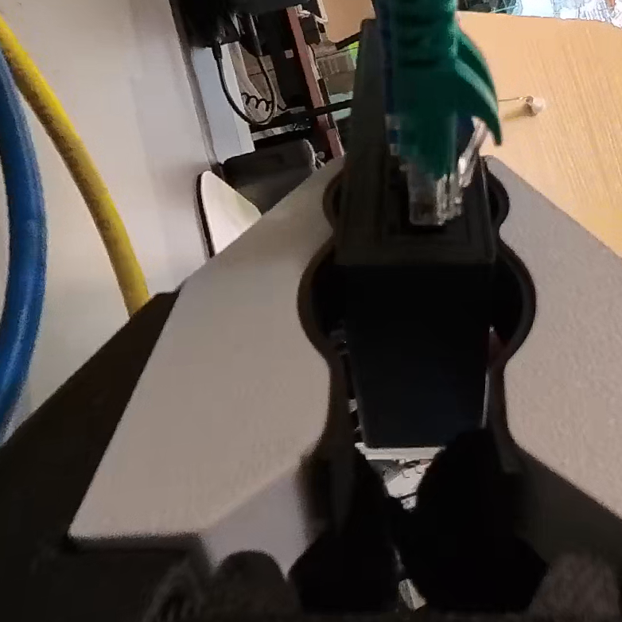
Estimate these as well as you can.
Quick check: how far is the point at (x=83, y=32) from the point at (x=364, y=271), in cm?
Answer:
Around 21.5 centimeters
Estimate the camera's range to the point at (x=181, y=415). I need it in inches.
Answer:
Around 3.2 inches
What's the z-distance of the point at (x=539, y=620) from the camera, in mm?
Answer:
Around 54 millimeters
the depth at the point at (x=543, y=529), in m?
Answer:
Around 0.071 meters
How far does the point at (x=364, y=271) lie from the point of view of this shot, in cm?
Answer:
Around 9.4 centimeters
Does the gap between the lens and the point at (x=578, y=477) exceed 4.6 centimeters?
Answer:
Yes
